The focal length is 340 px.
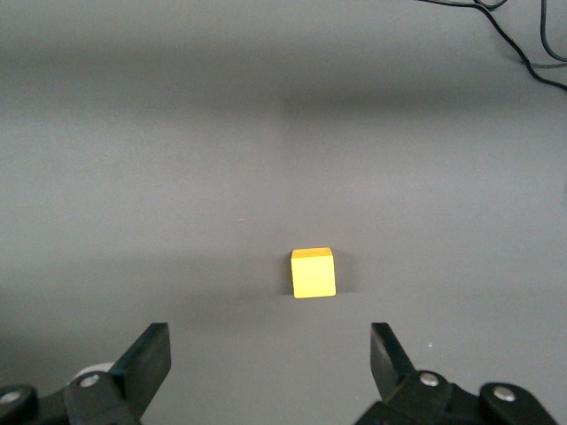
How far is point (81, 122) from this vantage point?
45.6cm

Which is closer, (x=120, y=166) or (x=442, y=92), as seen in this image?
(x=442, y=92)

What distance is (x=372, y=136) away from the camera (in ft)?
1.442

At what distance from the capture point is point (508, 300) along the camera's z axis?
1.486 feet

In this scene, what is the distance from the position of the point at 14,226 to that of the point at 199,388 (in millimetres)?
347

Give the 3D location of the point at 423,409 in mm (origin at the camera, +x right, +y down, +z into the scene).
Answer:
(37, 53, 91)

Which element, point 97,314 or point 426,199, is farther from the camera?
point 97,314

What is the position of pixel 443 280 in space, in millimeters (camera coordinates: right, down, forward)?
(210, 88, 454)

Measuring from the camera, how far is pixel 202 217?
46.1cm

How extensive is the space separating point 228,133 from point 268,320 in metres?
0.260

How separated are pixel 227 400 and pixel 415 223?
0.362 meters

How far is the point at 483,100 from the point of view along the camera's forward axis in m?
0.428

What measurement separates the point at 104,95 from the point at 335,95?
0.305m

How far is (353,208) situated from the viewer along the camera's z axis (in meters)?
0.450

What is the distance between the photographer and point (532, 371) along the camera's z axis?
0.461 metres

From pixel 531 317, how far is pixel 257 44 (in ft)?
1.668

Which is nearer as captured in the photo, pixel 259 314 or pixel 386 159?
pixel 386 159

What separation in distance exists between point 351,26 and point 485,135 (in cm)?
21.9

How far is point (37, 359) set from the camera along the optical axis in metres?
0.496

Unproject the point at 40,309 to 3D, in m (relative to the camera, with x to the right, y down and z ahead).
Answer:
(-0.353, 0.137, 0.487)

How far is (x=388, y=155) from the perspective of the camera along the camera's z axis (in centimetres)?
44.1
